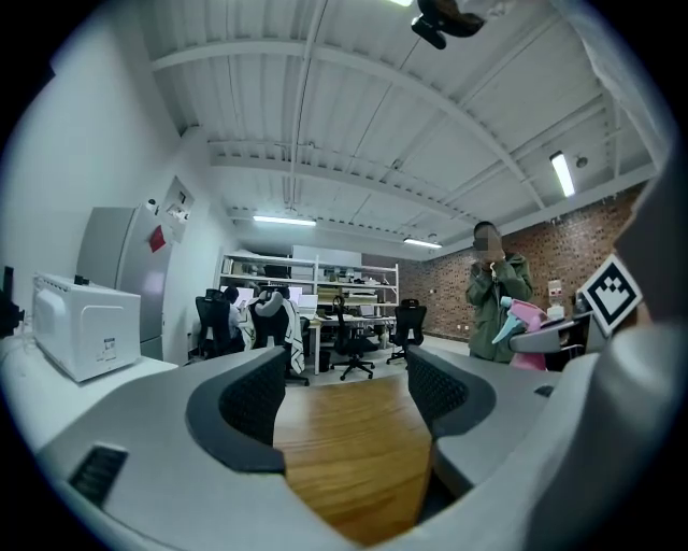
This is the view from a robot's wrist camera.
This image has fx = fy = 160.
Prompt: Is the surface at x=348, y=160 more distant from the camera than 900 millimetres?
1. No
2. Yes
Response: 2

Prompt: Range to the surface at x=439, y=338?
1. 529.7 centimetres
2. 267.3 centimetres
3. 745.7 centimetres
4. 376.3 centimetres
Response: 4

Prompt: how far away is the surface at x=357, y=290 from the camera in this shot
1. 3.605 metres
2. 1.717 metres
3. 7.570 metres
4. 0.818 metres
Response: 1

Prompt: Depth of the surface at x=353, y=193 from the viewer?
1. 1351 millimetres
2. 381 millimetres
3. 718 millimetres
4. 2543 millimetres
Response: 4

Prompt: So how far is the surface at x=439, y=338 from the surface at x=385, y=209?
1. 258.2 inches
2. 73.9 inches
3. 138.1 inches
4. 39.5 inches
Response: 3

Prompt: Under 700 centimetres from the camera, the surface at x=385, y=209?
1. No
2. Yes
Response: 2

